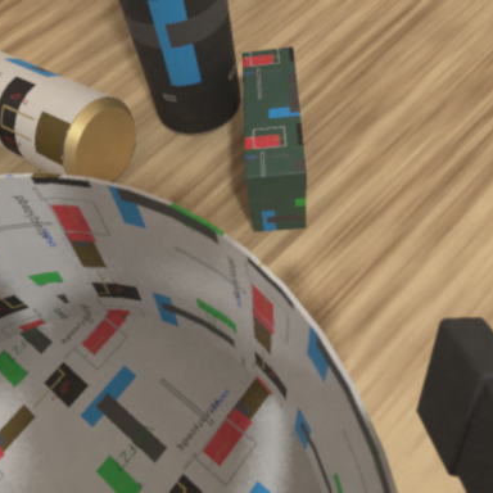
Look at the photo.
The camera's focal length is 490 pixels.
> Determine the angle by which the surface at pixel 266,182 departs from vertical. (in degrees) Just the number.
1
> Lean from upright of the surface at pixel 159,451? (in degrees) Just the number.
90
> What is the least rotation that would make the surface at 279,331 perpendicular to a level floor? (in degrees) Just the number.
5
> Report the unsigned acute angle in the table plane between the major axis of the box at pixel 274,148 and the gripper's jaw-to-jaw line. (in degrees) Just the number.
88
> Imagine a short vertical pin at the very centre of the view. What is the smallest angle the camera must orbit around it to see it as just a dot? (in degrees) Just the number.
31
